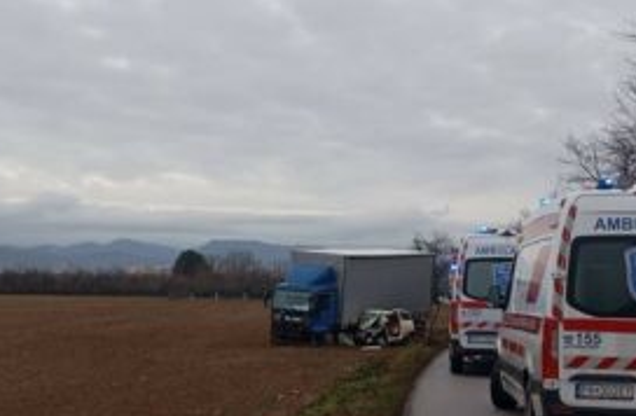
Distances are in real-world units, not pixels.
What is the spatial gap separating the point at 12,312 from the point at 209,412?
59.3 meters

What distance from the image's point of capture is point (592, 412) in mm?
11696

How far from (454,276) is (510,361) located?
9.36 metres

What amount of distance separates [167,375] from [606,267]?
17.9m

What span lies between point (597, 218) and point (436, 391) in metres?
8.68

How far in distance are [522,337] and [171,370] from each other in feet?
57.1

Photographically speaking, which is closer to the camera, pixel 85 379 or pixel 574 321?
pixel 574 321

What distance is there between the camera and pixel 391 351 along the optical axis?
114ft

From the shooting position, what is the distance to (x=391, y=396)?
19.0m

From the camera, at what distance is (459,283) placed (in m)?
23.4

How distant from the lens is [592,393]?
38.5ft

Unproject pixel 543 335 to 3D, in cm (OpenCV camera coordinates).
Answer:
(220, 125, 1199)

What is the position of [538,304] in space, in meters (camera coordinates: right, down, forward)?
(2.26, 1.00, 12.60)

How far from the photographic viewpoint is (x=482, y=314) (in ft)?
77.5

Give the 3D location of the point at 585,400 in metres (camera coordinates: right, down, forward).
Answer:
(2.56, 1.85, 11.73)

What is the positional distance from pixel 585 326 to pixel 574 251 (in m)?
0.73

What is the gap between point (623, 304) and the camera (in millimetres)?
11736

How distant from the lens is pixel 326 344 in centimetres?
4044

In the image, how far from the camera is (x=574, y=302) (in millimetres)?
11840
